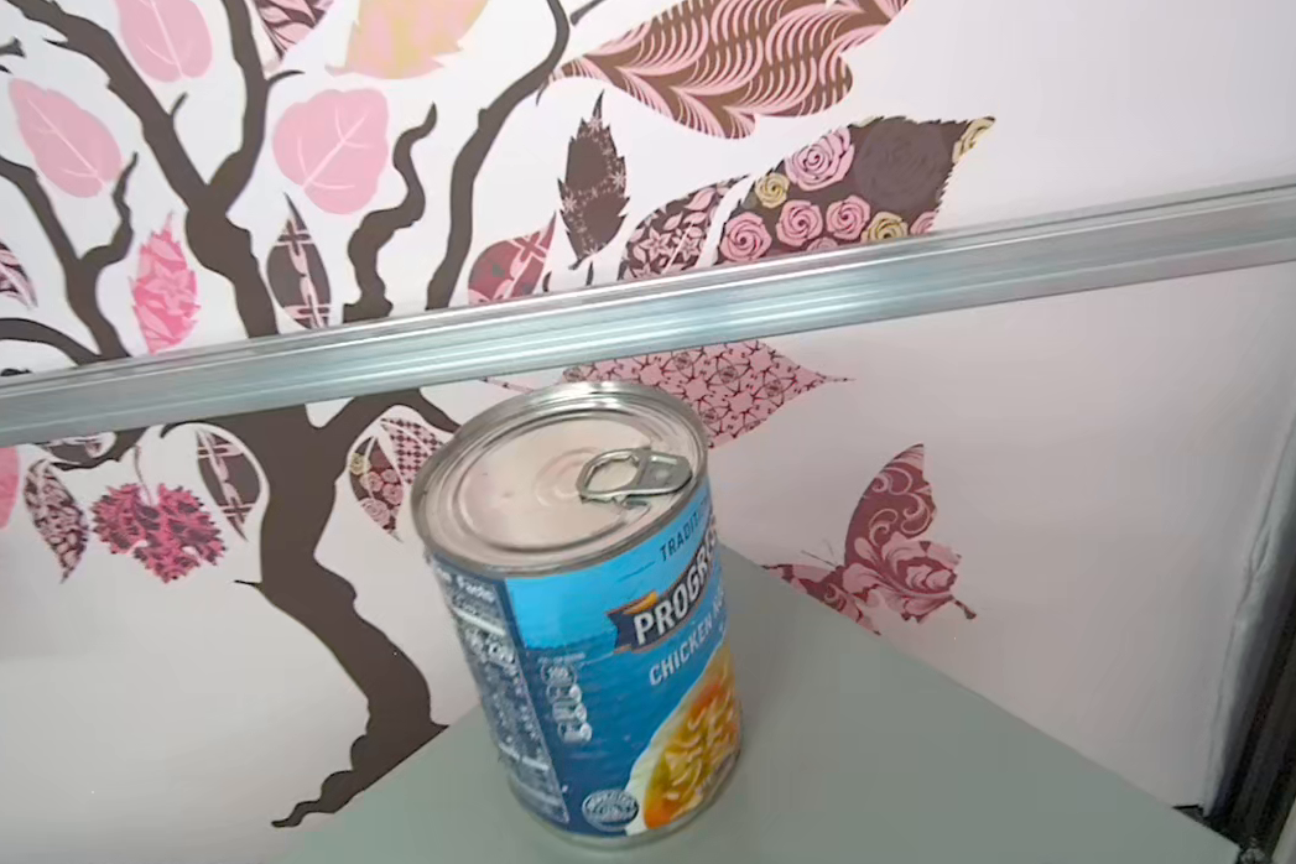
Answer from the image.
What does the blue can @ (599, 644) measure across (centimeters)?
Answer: around 7.5 cm
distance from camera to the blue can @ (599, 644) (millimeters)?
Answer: around 216 mm
